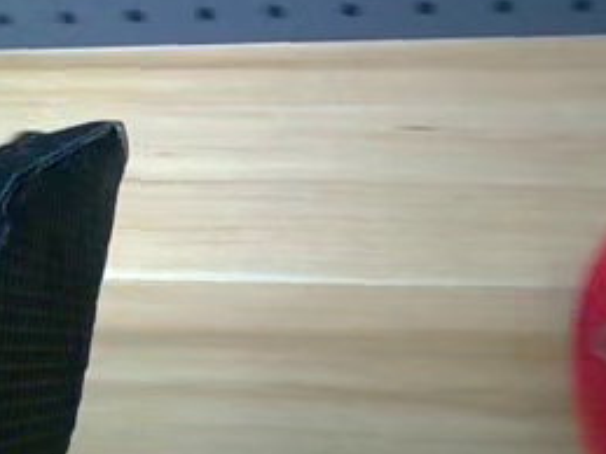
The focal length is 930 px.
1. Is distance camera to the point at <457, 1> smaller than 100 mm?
no
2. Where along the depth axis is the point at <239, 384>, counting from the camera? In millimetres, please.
228 mm
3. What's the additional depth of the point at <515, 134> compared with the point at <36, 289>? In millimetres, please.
187 mm
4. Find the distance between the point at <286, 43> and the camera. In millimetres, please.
311 mm
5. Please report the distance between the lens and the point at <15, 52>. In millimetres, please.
328 mm
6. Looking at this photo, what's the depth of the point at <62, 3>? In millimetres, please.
309 mm
